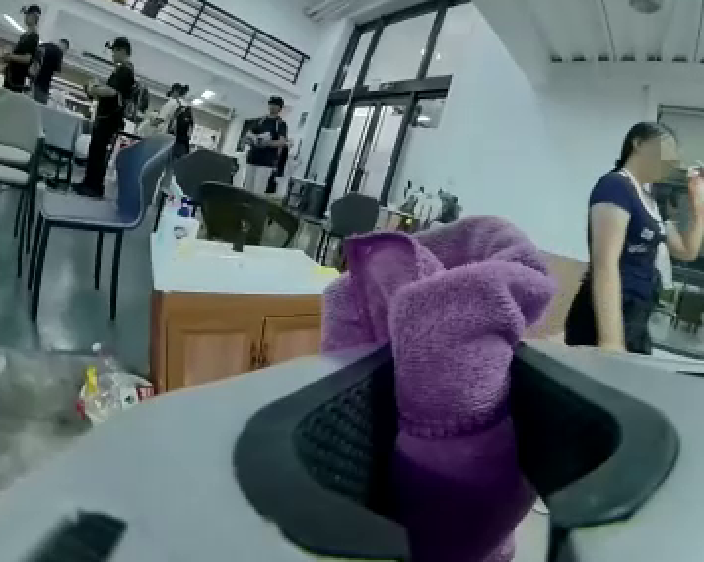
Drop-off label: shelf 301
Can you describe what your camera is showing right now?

A gripper holds a cloth above a pale surface in a large indoor room, with a low cabinet, chairs and several people in the background.

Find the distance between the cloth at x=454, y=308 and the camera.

About 0.08 m

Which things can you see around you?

Cloth, gripper, cabinet, chairs, people, windows, railing

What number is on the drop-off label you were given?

Shelf 301

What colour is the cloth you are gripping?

The cloth is purple.

